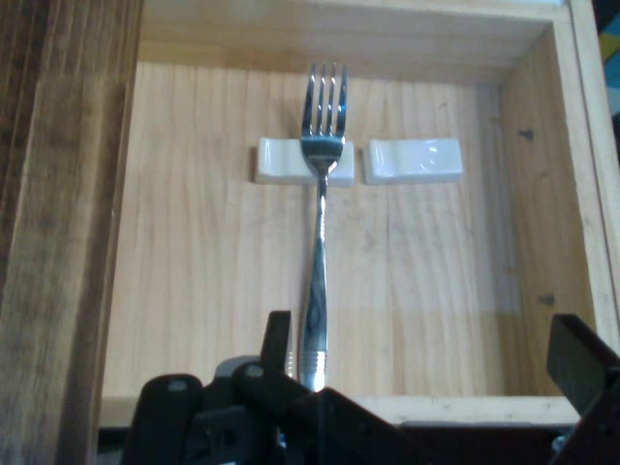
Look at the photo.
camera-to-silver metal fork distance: 44.2 cm.
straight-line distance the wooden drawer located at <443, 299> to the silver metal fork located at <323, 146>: 14.6 cm.
